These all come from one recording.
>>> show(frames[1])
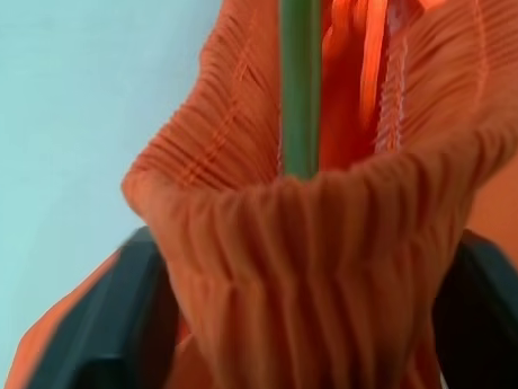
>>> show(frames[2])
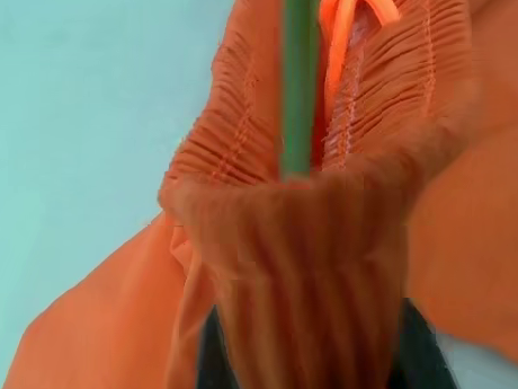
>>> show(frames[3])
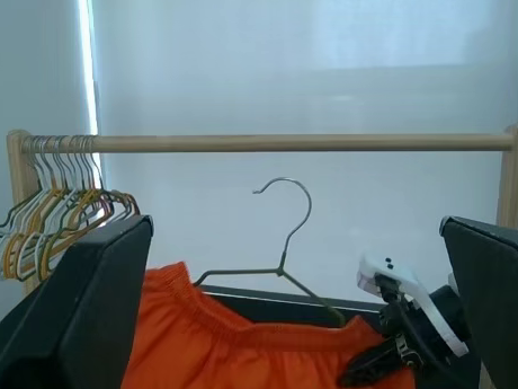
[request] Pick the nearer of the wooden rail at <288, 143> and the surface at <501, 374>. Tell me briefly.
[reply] the surface at <501, 374>
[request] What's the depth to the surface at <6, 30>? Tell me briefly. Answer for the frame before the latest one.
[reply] The depth is 14.2 inches.
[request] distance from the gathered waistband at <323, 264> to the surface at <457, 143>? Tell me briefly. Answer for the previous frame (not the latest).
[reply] Best guess: 1.2 inches.
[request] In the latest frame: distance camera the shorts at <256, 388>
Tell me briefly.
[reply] The shorts at <256, 388> sits about 15.1 inches away.
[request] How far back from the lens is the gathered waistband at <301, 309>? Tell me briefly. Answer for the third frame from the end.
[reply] About 2.3 inches.
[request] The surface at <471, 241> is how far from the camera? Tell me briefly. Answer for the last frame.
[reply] Close to 3.8 inches.
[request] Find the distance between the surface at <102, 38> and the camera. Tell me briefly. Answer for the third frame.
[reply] It's about 36.9 inches away.
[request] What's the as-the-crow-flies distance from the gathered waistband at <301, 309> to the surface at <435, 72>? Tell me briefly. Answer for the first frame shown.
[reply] About 2.2 inches.
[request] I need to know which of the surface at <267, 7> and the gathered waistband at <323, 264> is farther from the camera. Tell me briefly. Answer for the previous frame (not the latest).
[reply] the surface at <267, 7>
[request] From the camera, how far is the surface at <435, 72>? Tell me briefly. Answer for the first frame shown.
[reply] About 3.4 inches from the camera.
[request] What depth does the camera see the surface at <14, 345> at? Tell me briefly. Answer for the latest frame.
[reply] About 2.4 inches.
